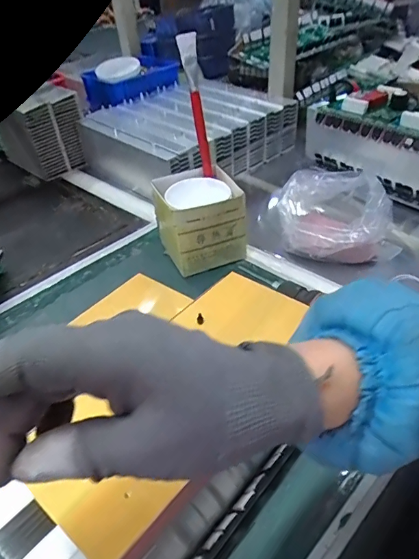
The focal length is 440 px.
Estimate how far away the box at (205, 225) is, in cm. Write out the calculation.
Edge pixels: (189, 170), (213, 269)
Actual span ≈ 15.1 cm
Span in the image = √((213 − 189)² + (269 − 170)²) = 102 px
Depth = focal length × actual span ÷ span in the image = 440 × 15.1 ÷ 102 = 65.1 cm
